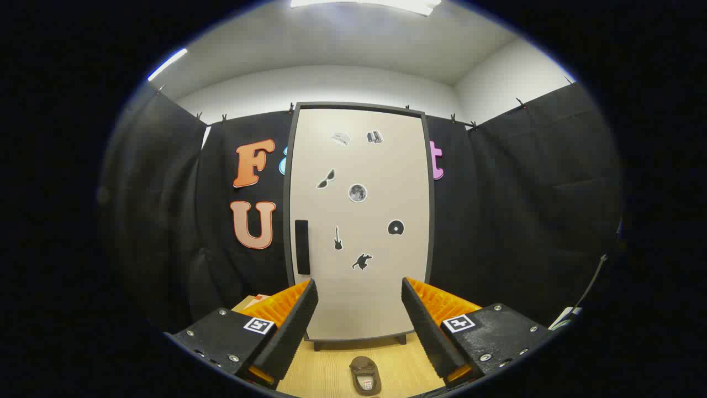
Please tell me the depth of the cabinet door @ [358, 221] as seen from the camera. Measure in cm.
The depth is 41.6 centimetres.
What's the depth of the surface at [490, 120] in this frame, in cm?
Maybe 96.3 centimetres.
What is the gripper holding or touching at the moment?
The gripper doesn't appear to be holding or touching anything.
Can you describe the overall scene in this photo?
A wide fisheye view shows a tall, pale panel with a dark frame and several black-and-white stickers, standing in front of black fabric hung around the space. Large colourful letters are on the fabric, and a brown shoe or slipper lies on the light wooden surface below. Two gripper fingers with square markers reach in from the bottom of the view.
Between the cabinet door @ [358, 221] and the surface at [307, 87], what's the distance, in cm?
The distance is about 156.3 centimetres.
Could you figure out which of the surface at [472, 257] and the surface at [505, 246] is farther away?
The farther one is the surface at [472, 257].
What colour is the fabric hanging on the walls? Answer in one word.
Black
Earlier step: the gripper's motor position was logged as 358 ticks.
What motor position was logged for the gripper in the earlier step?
358 ticks
